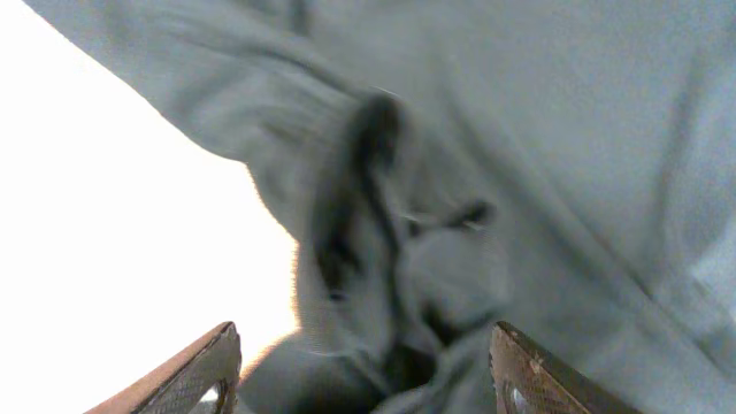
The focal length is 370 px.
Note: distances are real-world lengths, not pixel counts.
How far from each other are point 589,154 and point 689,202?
0.289 ft

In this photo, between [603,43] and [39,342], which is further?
[603,43]

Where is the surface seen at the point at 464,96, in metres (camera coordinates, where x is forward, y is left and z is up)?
(0.221, -0.057, 0.066)

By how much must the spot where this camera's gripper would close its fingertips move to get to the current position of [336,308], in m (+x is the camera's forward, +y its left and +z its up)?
(0.121, 0.018, -0.025)

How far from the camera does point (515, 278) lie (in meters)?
0.24

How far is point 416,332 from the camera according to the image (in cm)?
22.6

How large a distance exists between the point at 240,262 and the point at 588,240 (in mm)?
218

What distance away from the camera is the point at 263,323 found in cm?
20.9

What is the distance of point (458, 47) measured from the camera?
218 millimetres

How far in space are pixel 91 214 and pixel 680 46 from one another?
37.1 cm

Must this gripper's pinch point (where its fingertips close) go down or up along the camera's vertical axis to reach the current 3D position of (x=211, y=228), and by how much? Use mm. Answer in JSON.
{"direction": "up", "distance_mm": 23}

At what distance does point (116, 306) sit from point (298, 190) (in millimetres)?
113

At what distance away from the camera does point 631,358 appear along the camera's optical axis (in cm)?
25.7

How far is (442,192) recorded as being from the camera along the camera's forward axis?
0.732ft

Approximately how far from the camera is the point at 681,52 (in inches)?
9.71

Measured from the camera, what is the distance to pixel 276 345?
211mm

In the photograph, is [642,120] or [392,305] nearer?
[392,305]

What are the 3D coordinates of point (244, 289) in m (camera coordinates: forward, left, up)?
(0.206, 0.069, -0.045)

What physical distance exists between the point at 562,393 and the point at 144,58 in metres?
0.22

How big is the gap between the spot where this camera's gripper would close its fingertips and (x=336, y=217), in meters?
0.12

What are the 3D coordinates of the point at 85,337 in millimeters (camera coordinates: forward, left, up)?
(193, 148, -68)

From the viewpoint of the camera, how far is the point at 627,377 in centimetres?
25.7

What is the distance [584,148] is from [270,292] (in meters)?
0.21

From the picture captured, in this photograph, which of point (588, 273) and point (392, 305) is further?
point (588, 273)

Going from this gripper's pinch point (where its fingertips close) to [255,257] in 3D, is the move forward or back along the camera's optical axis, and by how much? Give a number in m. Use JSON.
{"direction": "forward", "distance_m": 0.110}
